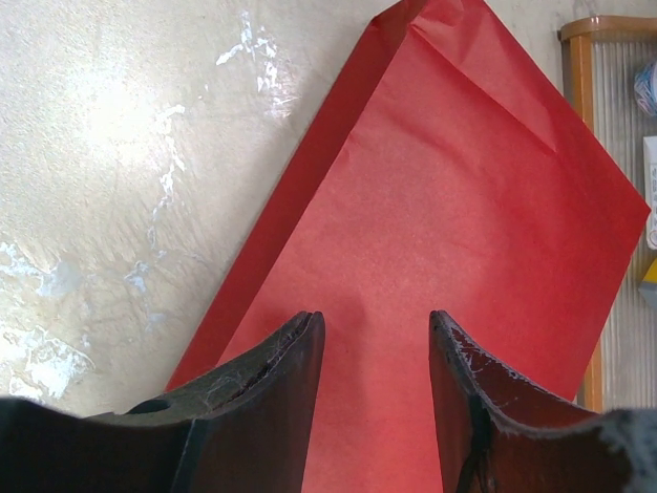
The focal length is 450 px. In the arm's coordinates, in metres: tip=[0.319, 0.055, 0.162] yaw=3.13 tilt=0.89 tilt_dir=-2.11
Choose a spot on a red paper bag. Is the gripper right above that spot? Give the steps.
Red paper bag: at (457, 205)
Where the gripper would land: (304, 285)
Error right in the image ≈ 0.082 m
Error up in the image ≈ 0.036 m
Image right, in the arm's axes = (cos(yaw), sin(yaw)) = (cos(3.13), sin(3.13)) = (-1.000, 0.012)
Image up, in the arm's axes = (-sin(yaw), cos(yaw)) = (-0.012, -1.000)
Move = error right × image right + error up × image up = 0.082 × (-1.000, 0.012) + 0.036 × (-0.012, -1.000) = (-0.082, -0.035) m
Target = tip + move = (0.319, 0.055) + (-0.082, -0.035) = (0.237, 0.020) m
Distance to move = √((-0.082)² + (-0.035)²) = 0.089 m
Lined up (within 0.02 m)? 0.089 ≥ 0.02, so no
